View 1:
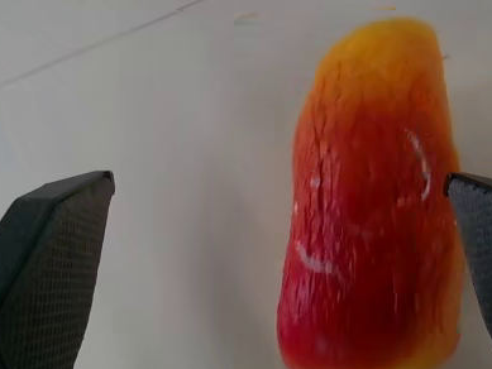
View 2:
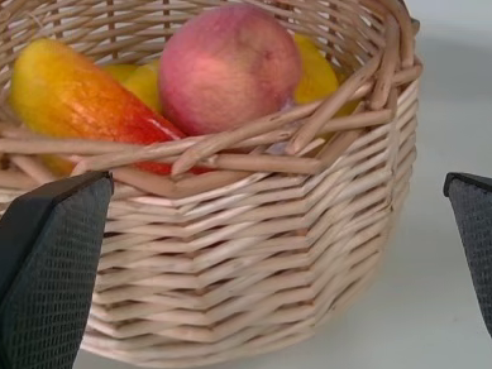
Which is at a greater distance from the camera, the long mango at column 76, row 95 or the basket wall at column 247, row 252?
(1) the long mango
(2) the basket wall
(1) the long mango
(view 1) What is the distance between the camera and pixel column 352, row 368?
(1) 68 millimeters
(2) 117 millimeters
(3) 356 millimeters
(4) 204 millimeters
(2) 117 millimeters
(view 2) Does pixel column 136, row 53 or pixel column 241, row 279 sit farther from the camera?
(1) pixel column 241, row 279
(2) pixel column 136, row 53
(2) pixel column 136, row 53
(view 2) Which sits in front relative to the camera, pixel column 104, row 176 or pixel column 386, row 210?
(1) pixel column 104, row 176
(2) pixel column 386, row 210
(1) pixel column 104, row 176
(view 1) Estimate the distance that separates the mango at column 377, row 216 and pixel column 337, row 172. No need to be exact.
16 millimeters
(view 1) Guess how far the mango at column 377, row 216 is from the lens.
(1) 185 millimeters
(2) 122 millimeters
(2) 122 millimeters
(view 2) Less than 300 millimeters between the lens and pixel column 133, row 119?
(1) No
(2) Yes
(2) Yes
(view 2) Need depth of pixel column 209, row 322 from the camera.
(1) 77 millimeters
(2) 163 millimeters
(2) 163 millimeters
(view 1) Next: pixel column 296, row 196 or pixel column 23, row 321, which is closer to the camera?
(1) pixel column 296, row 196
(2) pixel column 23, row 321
(2) pixel column 23, row 321
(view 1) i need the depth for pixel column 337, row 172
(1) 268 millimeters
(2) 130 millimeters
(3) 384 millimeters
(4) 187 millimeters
(2) 130 millimeters
